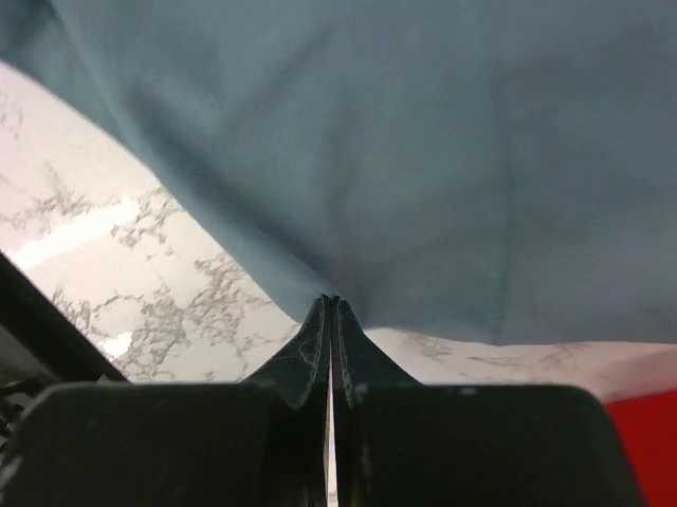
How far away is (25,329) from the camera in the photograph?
21.2 centimetres

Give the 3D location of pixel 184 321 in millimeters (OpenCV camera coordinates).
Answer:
(-74, 33, 199)

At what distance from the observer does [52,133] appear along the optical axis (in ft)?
0.510

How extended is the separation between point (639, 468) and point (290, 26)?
0.223 meters

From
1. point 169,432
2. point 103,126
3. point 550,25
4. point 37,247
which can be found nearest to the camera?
point 169,432

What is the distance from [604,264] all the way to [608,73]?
73mm

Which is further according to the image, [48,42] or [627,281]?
[627,281]

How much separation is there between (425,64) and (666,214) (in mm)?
105

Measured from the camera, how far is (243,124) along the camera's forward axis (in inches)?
5.78

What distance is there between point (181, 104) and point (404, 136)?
79 millimetres

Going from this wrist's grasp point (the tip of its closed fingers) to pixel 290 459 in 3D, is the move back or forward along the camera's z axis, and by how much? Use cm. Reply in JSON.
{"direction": "back", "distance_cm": 10.0}

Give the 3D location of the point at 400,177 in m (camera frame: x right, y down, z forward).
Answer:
(0.023, -0.028, 0.152)

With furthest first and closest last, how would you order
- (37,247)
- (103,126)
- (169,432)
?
1. (37,247)
2. (103,126)
3. (169,432)

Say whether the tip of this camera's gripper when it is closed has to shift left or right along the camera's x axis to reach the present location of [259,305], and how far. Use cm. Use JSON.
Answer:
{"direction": "left", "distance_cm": 3.4}

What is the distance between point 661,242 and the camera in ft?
0.511

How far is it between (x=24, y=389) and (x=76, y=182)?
0.459 feet

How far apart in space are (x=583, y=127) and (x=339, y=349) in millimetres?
112

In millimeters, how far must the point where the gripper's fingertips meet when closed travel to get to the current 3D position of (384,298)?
38

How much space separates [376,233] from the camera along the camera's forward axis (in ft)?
0.538

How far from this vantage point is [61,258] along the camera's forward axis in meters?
0.186

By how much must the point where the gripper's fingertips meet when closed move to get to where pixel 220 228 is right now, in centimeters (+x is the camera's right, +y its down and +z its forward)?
(-4.5, -3.1, 1.8)

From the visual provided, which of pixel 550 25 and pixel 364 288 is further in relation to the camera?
pixel 364 288

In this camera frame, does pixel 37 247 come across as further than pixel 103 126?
Yes

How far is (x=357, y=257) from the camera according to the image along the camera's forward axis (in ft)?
0.557

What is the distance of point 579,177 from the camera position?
14.6cm

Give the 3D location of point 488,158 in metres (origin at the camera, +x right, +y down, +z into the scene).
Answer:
(0.053, -0.034, 0.145)

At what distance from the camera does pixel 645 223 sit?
0.153 meters
